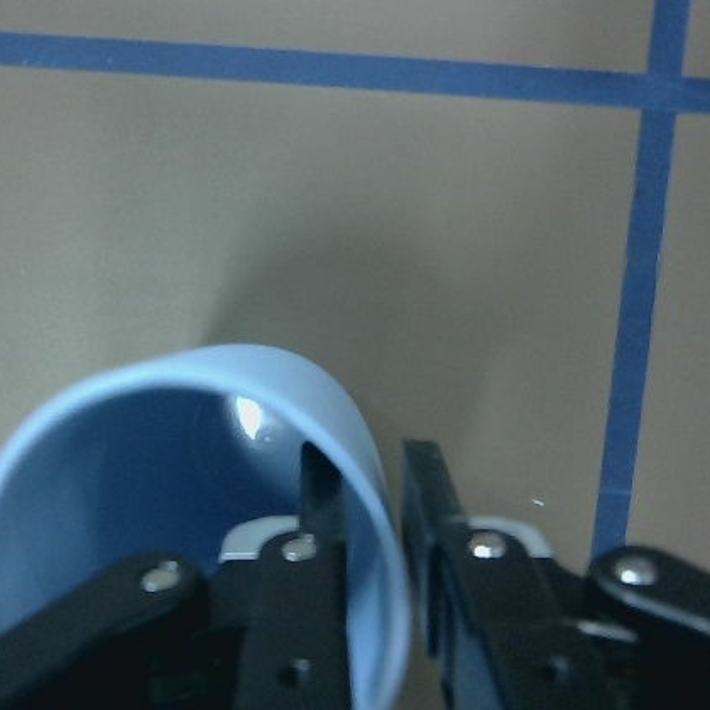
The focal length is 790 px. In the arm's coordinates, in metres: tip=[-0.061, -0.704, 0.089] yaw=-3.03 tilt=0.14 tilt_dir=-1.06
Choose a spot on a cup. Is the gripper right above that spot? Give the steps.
Cup: at (164, 452)
Spot straight below the gripper: (373, 493)
Error right in the image ~ -0.058 m
Error up in the image ~ -0.007 m (measured parallel to the ground, though from here the point appears above the landing spot)
Image right, in the arm's axes = (cos(yaw), sin(yaw)) = (cos(-3.03), sin(-3.03)) = (-0.994, -0.111)
Image up, in the arm's axes = (-sin(yaw), cos(yaw)) = (0.111, -0.994)
Move = error right * image right + error up * image up = -0.058 * (-0.994, -0.111) + (-0.007) * (0.111, -0.994) = (0.057, 0.013) m
New position = tip + move = (-0.061, -0.704) + (0.057, 0.013) = (-0.004, -0.691) m
Length of the move = sqrt(0.057**2 + 0.013**2) = 0.058 m
Lined up (within 0.02 m)? 0.058 >= 0.02, so no
